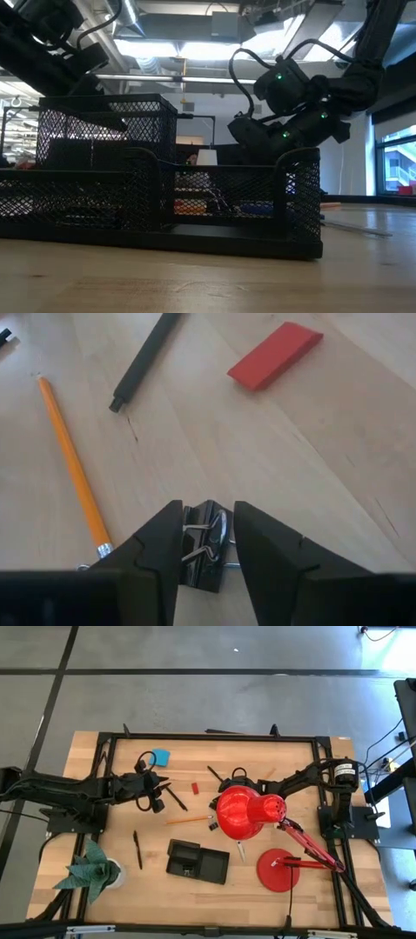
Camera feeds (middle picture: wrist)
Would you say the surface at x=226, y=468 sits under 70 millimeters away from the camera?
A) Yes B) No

B

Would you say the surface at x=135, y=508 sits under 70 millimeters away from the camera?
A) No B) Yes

A

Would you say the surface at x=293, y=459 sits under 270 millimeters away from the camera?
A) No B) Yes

B

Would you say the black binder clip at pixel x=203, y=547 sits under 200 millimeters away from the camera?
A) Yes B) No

A

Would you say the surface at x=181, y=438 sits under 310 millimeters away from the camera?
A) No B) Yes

B

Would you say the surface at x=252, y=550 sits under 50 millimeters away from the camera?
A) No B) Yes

A

